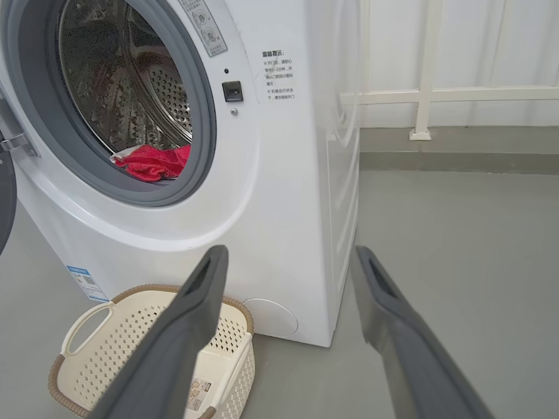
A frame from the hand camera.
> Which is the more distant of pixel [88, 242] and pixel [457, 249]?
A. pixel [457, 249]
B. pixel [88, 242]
A. pixel [457, 249]
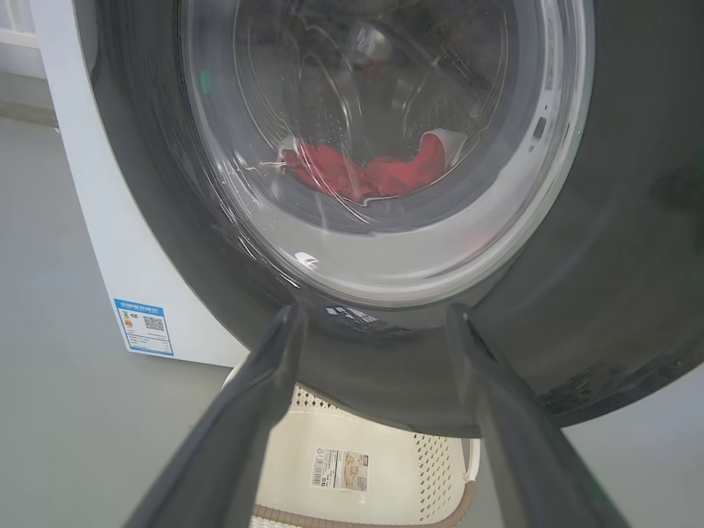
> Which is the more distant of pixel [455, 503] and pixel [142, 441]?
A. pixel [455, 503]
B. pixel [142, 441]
B. pixel [142, 441]
